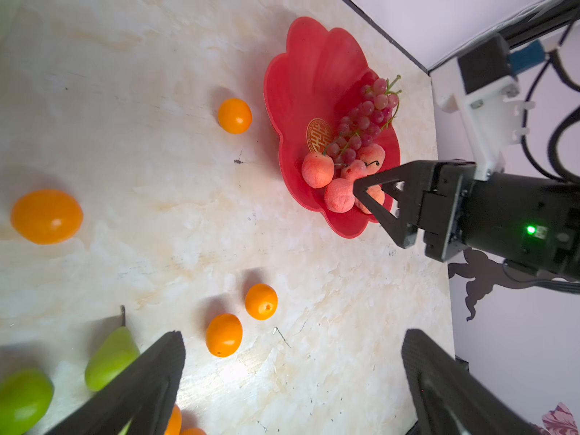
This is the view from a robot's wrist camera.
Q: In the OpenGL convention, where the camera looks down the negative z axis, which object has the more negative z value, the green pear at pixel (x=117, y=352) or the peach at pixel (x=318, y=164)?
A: the peach
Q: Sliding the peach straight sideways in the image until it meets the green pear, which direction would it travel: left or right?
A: left
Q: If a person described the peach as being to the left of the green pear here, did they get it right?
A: no
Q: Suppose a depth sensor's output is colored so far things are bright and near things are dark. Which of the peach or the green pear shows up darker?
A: the green pear
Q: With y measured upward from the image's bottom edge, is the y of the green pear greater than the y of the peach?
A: no
